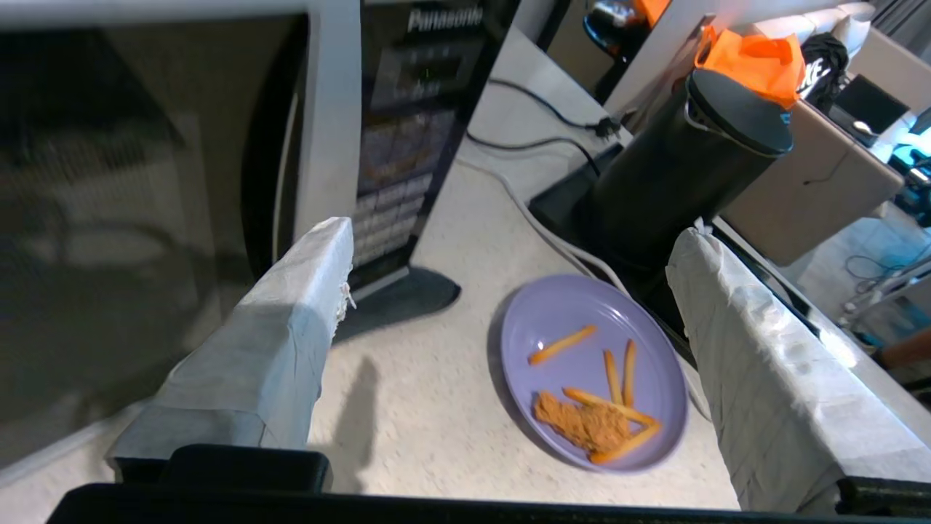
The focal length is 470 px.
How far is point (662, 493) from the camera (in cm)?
40.7
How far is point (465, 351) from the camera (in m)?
0.432
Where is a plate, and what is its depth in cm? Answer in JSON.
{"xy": [564, 303], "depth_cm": 47.3}
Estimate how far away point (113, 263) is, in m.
0.193
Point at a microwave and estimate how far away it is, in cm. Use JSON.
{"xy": [218, 122], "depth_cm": 17.5}
